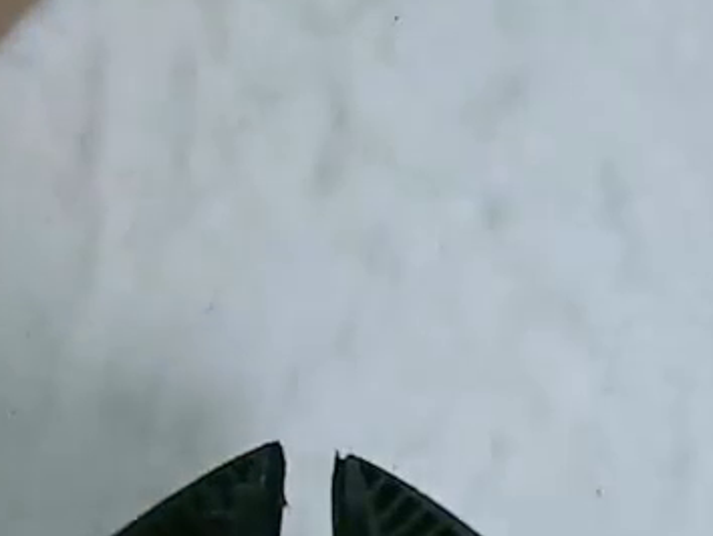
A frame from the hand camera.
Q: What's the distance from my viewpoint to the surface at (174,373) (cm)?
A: Roughly 16.8 centimetres.
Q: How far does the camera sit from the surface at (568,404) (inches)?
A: 6.9 inches or so.
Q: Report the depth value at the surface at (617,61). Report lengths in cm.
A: That's 19.4 centimetres.
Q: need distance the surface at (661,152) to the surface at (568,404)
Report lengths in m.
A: I get 0.057 metres.
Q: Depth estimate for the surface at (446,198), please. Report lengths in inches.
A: Close to 7.2 inches.
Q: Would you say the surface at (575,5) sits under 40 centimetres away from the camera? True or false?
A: True
